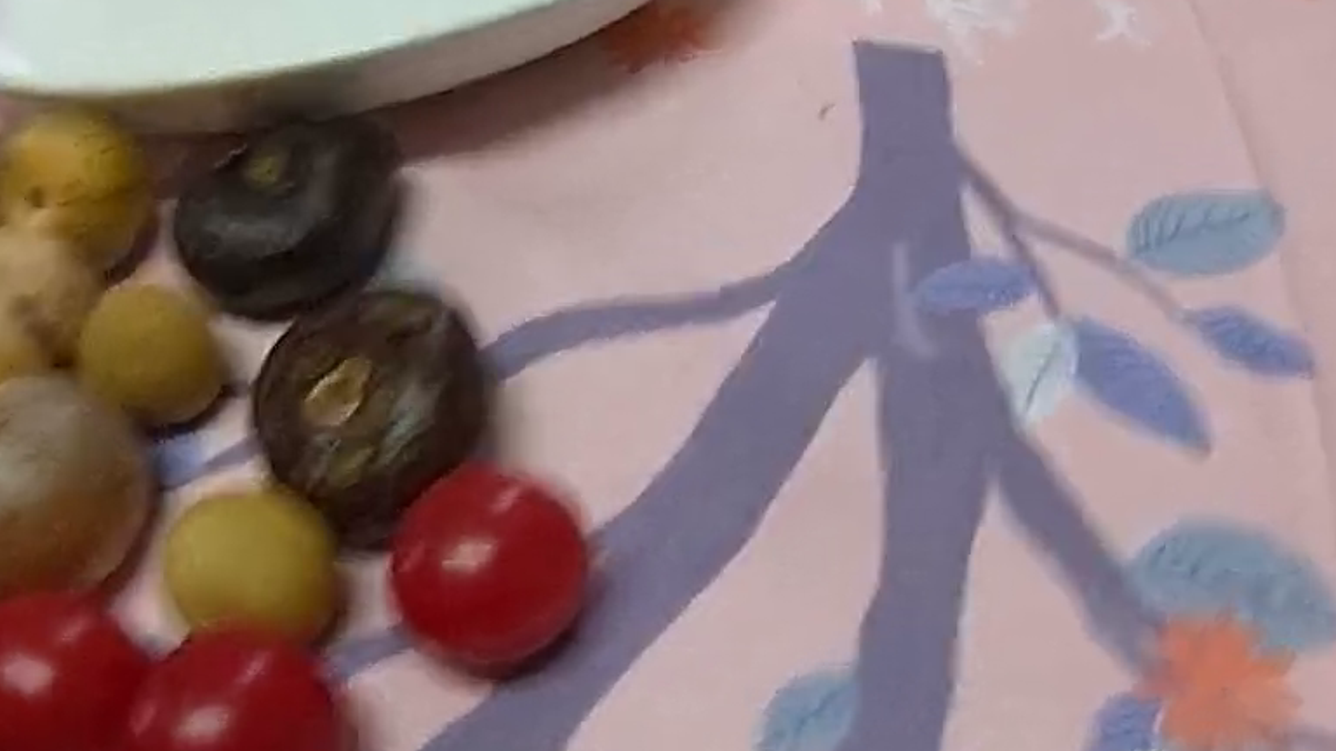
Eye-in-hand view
- Edge to edge, how wide is the red tomato at 486,574, in mm? Use a full sentence.
- The red tomato at 486,574 is approximately 29 mm in width.
- Tell me the distance from the viewpoint to the red tomato at 486,574. Give it in mm. Use a full sentence.
- As far as I can tell, the red tomato at 486,574 is 147 mm from the camera.
